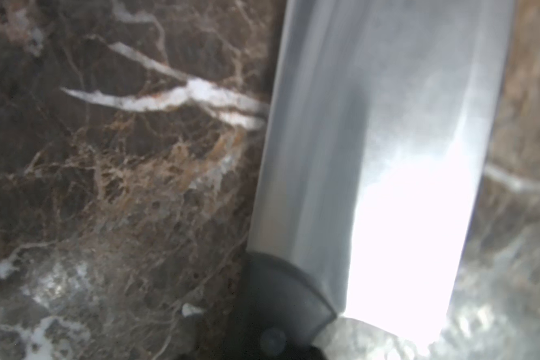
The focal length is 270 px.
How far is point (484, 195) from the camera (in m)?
0.085
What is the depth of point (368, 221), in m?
0.085
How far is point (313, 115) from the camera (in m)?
0.083
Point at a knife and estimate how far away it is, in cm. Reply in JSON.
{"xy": [394, 43], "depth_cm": 8.1}
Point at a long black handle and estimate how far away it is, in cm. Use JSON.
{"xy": [281, 312], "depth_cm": 8.5}
